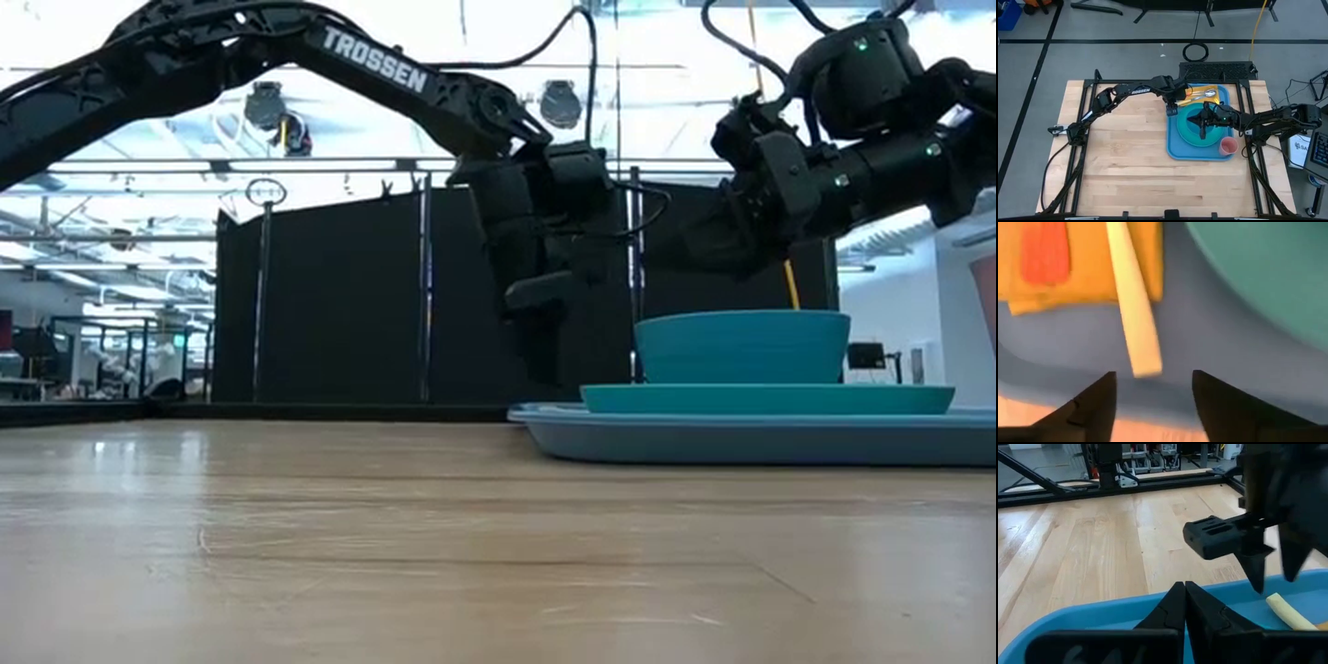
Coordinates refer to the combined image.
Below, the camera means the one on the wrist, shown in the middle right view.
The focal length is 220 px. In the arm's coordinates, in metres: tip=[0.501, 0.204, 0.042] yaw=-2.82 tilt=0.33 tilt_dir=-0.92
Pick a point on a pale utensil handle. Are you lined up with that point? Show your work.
Pale utensil handle: pixel (1134, 311)
Spot straight below the gripper: (1153, 371)
Error right in the image ≈ -0.011 m
Error up in the image ≈ 0.035 m
Image right, in the arm's axes = (cos(yaw), sin(yaw)) = (cos(-2.82), sin(-2.82)) = (-0.949, -0.316)
Image up, in the arm's axes = (-sin(yaw), cos(yaw)) = (0.316, -0.949)
Move = error right × image right + error up × image up = -0.011 × (-0.949, -0.316) + 0.035 × (0.316, -0.949) = (0.021, -0.030) m
Goal = tip + move = (0.501, 0.204) + (0.021, -0.030) = (0.522, 0.174) m
Distance to move = √(0.021² + (-0.030)²) = 0.037 m
Lined up (within 0.02 m)? 0.037 ≥ 0.02, so no
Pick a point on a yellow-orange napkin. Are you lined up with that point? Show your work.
Yellow-orange napkin: pixel (1074, 264)
Spot straight below the gripper: (1153, 371)
Error right in the image ≈ -0.050 m
Error up in the image ≈ 0.066 m
Image right, in the arm's axes = (cos(yaw), sin(yaw)) = (cos(-2.82), sin(-2.82)) = (-0.949, -0.316)
Image up, in the arm's axes = (-sin(yaw), cos(yaw)) = (0.316, -0.949)
Move = error right × image right + error up × image up = -0.050 × (-0.949, -0.316) + 0.066 × (0.316, -0.949) = (0.068, -0.047) m
Goal = tip + move = (0.501, 0.204) + (0.068, -0.047) = (0.569, 0.157) m
Distance to move = √(0.068² + (-0.047)²) = 0.083 m
Lined up (within 0.02 m)? 0.083 ≥ 0.02, so no
